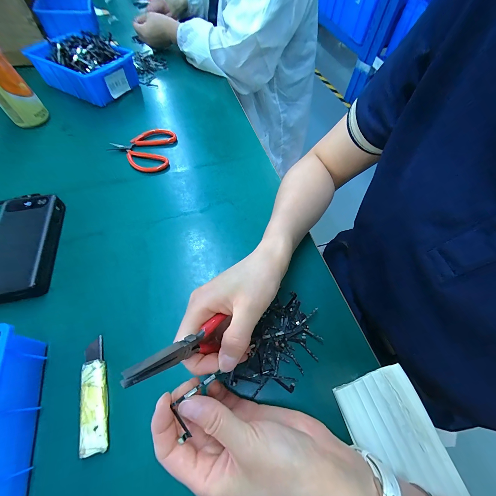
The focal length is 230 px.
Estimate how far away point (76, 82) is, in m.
0.48
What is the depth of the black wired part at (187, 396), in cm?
17.3
